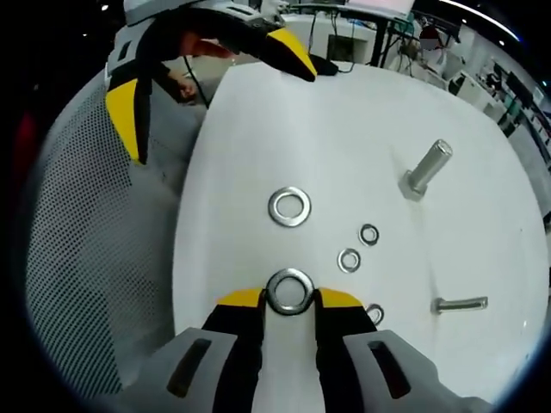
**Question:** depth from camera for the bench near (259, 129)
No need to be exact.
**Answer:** It's 8 inches away.

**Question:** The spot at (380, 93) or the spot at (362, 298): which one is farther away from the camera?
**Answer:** The spot at (380, 93), by depth.

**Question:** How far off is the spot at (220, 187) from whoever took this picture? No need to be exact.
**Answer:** The spot at (220, 187) sits about 7 inches away.

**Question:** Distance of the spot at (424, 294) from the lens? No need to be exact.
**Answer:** Close to 4 inches.

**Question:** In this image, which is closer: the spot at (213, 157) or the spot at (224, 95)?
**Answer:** The spot at (213, 157) is closer.

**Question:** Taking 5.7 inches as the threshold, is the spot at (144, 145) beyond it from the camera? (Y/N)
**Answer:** N.

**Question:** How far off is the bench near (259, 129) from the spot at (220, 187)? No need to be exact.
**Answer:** roughly 3 inches

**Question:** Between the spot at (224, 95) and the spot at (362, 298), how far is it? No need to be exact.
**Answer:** Around 13 inches, point to point.

